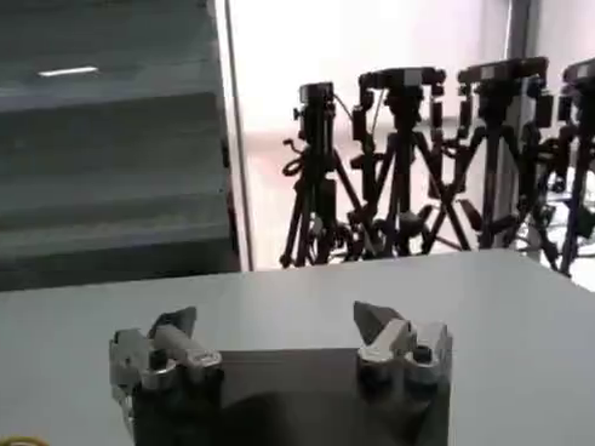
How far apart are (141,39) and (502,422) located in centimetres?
137.6

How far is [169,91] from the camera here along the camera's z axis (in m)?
0.930

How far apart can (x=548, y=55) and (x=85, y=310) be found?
177.4 centimetres

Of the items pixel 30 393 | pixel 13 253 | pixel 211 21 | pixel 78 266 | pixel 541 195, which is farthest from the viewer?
pixel 78 266

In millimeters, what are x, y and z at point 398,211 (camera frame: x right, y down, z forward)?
(304, -34, 1251)

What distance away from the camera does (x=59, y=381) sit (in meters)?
0.337

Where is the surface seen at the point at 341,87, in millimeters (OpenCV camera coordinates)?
(161, -507, 1535)

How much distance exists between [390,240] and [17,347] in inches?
39.64

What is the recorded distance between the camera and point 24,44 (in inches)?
48.05

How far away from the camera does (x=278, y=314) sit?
0.436 metres

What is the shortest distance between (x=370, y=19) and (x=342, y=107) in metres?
0.322

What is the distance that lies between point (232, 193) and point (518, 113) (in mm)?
975

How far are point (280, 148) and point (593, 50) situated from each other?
48.16 inches

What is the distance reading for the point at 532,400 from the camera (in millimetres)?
298

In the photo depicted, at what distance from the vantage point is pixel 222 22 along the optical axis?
4.203ft

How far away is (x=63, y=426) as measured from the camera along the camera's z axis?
0.285 meters

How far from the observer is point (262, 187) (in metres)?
1.552

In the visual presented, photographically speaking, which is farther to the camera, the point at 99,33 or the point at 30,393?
the point at 99,33

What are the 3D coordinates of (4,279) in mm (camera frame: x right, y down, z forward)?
(-1044, 200, 1340)

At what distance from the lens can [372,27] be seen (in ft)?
4.924

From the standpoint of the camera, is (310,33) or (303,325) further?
(310,33)

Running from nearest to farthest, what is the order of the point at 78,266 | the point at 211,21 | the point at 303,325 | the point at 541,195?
the point at 303,325 < the point at 211,21 < the point at 541,195 < the point at 78,266
